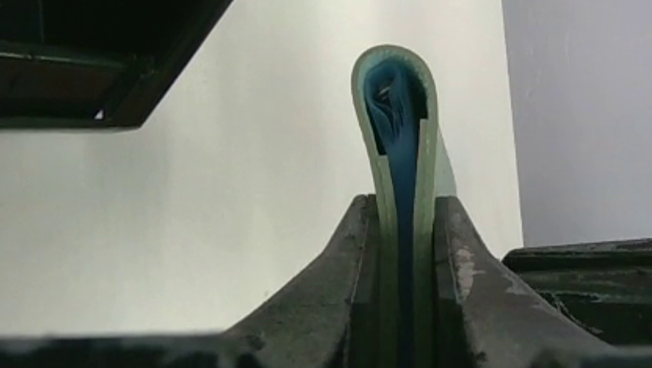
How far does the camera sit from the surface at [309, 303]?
9.0 centimetres.

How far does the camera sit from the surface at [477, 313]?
8.3 centimetres.

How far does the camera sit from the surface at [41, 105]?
18.6 centimetres.

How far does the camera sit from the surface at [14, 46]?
17.0 centimetres.

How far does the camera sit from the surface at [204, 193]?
28.2 centimetres.

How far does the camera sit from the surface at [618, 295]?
13.3 centimetres.

